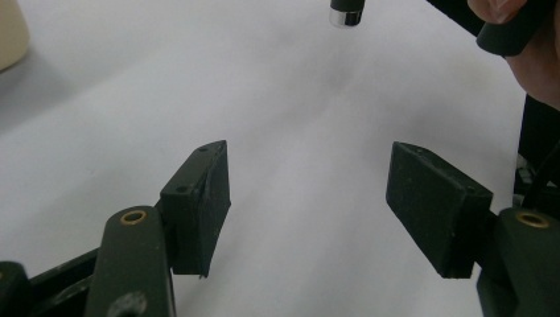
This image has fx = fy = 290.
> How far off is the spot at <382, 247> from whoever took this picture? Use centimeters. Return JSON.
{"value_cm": 17.9}
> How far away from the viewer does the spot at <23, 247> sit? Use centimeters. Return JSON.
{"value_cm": 12.1}
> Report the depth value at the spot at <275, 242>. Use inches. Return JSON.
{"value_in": 6.2}
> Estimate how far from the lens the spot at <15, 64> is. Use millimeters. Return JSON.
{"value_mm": 154}
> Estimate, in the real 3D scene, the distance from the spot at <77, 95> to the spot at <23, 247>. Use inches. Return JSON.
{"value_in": 3.2}
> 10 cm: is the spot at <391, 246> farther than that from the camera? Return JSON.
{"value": true}
